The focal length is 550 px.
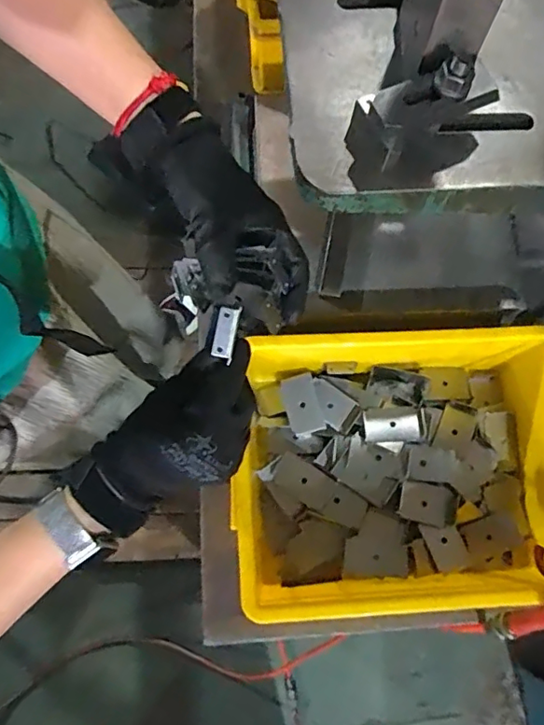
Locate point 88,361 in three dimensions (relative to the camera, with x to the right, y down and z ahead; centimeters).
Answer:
(-22.2, -0.2, 67.1)

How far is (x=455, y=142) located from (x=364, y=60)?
109 millimetres

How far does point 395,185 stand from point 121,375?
516 mm

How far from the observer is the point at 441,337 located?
556 mm

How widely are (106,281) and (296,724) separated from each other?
1.032 m

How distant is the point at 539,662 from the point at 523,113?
125.3 centimetres

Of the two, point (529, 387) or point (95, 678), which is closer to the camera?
point (529, 387)

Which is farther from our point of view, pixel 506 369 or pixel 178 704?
pixel 178 704

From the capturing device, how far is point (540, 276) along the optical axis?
2.241ft

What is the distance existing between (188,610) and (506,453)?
2.950 ft

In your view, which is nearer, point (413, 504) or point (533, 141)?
point (533, 141)

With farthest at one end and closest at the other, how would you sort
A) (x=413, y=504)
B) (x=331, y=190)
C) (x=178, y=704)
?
(x=178, y=704), (x=413, y=504), (x=331, y=190)

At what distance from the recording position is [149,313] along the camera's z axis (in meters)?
0.984

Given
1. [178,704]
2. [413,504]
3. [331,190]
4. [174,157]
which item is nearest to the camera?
[174,157]

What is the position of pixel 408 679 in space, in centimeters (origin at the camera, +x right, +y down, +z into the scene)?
(30.8, 71.5, 125.9)

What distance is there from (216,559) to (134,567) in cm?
76.4

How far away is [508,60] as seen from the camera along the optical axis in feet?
1.474

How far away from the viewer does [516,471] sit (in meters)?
0.620

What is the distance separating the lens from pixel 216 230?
36.9 cm

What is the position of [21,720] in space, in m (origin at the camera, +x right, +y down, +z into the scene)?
(-0.541, 0.776, 1.242)

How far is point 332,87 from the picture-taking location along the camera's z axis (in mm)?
443

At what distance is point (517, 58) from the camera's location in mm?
451

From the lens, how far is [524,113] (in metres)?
0.439
